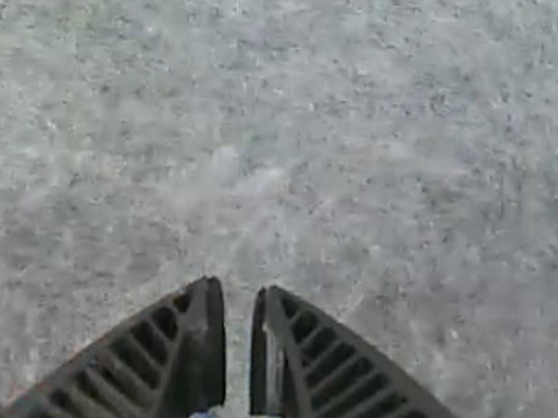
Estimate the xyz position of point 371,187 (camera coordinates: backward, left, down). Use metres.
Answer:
(-0.248, -0.028, -0.006)

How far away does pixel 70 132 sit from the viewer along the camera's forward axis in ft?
0.780

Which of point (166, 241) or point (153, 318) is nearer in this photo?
point (153, 318)

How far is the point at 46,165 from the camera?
233mm

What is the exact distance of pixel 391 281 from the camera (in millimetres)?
239

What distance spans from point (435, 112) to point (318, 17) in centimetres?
4.8

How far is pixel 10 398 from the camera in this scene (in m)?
0.215

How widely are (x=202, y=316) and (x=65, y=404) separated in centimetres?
2.7

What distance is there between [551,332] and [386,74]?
0.301 ft

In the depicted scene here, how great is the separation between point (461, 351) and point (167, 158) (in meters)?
0.099

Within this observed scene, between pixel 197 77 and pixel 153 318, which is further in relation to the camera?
pixel 197 77

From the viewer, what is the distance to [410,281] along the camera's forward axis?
0.240 meters

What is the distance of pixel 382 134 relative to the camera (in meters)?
0.255

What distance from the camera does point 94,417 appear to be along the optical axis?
0.333ft

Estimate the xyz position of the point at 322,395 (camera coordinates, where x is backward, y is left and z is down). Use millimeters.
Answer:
(-110, -6, 24)

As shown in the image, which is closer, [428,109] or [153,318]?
[153,318]

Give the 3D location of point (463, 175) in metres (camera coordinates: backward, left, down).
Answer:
(-0.255, -0.056, -0.010)

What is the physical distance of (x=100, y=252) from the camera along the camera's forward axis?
22.8 cm

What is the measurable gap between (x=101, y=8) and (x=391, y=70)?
9.2cm

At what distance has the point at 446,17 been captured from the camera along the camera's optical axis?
0.898 ft

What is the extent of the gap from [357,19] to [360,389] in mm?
181
